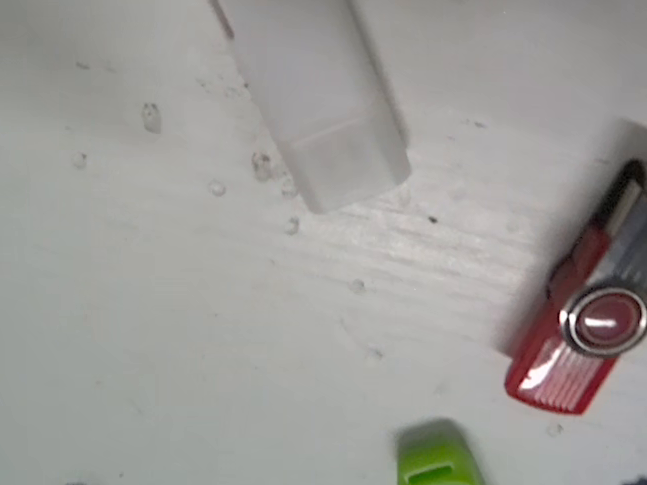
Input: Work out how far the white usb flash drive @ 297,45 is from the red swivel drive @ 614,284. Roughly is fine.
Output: 0.07 metres
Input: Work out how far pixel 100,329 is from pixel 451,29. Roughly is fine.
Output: 0.10 metres
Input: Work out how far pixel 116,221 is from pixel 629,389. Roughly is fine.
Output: 0.12 metres
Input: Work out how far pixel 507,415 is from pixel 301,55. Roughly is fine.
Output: 0.09 metres
